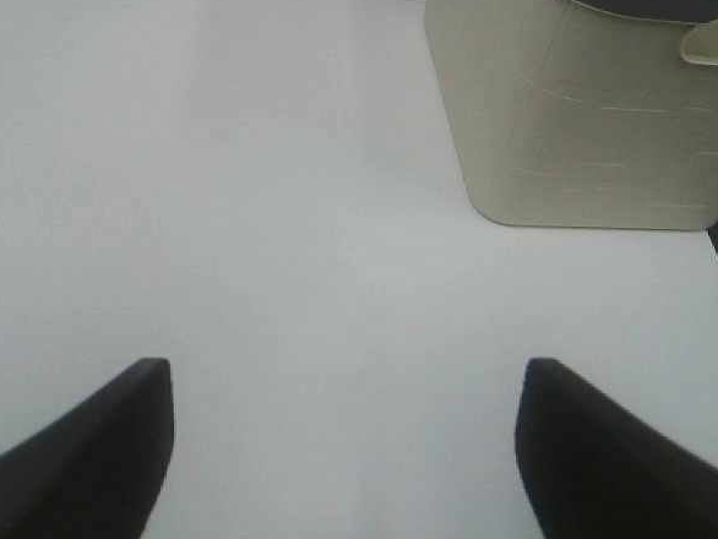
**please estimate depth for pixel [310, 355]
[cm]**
It's 39 centimeters away.

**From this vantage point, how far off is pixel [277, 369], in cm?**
It's 38 centimeters away.

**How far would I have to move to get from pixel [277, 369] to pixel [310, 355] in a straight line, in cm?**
The distance is about 2 centimeters.

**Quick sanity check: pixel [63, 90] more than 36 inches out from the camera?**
no

